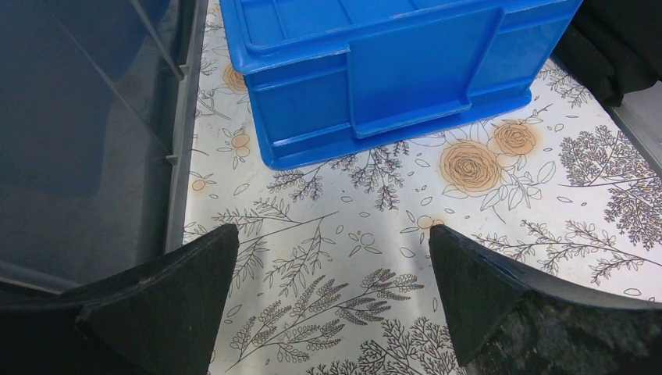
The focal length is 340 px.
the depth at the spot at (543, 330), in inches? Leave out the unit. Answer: 2.7
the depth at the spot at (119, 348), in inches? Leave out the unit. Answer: 2.7
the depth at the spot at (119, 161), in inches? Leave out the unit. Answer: 7.1
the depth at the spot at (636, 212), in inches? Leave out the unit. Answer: 8.0
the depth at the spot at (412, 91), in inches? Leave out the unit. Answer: 8.0
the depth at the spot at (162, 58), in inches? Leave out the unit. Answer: 9.6
